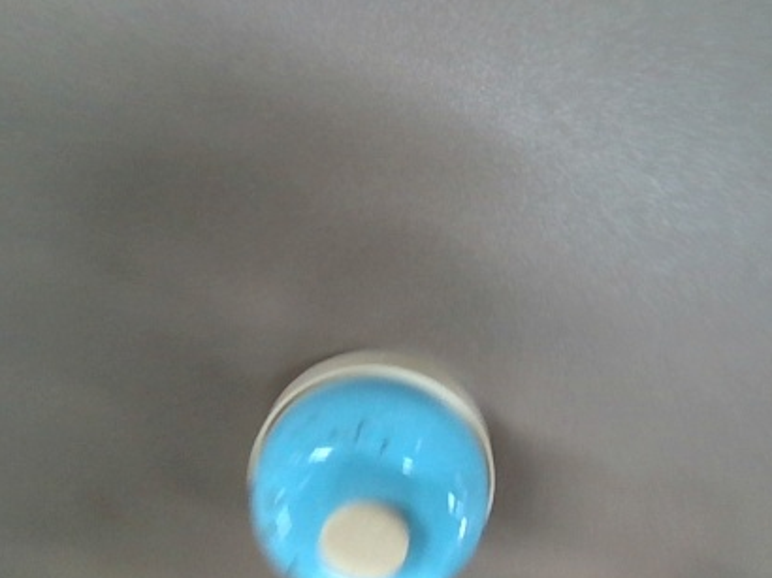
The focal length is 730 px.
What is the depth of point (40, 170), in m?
0.176
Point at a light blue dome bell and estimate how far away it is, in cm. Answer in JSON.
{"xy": [369, 479], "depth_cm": 16.0}
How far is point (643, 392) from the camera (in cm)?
18.9
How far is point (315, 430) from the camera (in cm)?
16.3
